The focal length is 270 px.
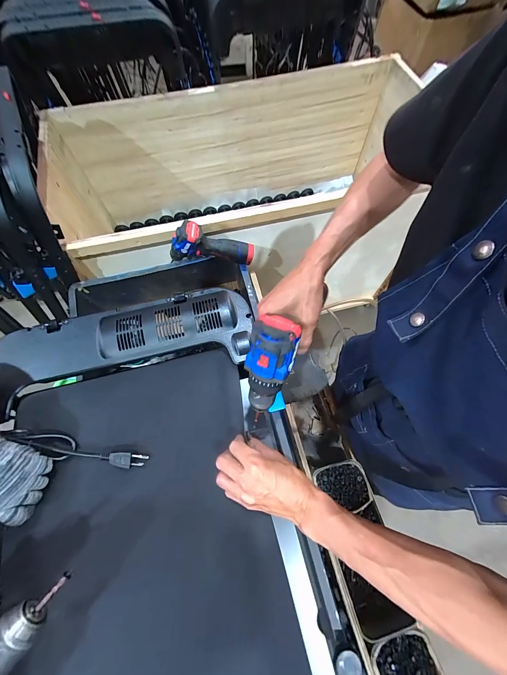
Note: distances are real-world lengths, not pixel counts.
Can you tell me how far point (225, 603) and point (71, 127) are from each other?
1.343 meters

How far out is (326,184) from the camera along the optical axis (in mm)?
1386

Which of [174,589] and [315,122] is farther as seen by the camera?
[315,122]

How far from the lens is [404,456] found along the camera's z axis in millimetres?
414

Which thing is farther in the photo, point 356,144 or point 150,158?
point 356,144

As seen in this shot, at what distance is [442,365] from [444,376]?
0.043 feet

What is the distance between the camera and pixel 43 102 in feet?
2.926

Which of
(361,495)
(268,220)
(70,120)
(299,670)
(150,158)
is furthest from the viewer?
(150,158)

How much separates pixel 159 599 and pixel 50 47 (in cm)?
135.3

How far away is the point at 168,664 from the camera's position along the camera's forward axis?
35.8 cm

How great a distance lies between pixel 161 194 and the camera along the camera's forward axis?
1.262 m

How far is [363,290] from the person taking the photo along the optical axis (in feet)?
4.319

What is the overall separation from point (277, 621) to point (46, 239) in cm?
82.2

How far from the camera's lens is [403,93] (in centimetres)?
113.4

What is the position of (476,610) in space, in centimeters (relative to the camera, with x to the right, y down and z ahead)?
(20.1, 24.6, 24.7)

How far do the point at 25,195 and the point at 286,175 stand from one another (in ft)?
3.677

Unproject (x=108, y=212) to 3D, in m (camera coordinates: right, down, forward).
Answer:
(-0.655, -0.568, 1.241)

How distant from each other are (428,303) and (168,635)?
534 millimetres

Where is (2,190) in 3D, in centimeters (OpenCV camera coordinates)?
(-46.6, -27.3, 50.9)

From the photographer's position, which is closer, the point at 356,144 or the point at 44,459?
the point at 44,459

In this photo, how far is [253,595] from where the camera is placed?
39.2cm

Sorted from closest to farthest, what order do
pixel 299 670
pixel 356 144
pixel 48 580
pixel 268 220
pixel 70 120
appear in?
1. pixel 299 670
2. pixel 48 580
3. pixel 268 220
4. pixel 70 120
5. pixel 356 144

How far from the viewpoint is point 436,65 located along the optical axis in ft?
3.113
